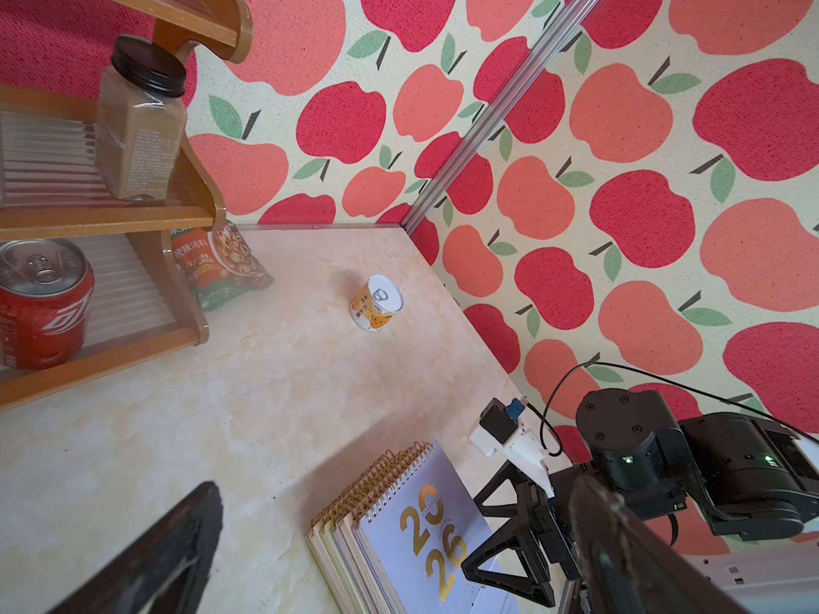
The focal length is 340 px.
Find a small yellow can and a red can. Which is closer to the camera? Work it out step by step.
Small yellow can: at (378, 303), depth: about 56.2 cm
Red can: at (29, 278), depth: about 24.3 cm
Compare the depths: 24.3 < 56.2
Closer to the camera: red can
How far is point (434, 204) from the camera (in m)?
0.928
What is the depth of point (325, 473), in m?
0.410
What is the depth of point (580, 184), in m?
0.718
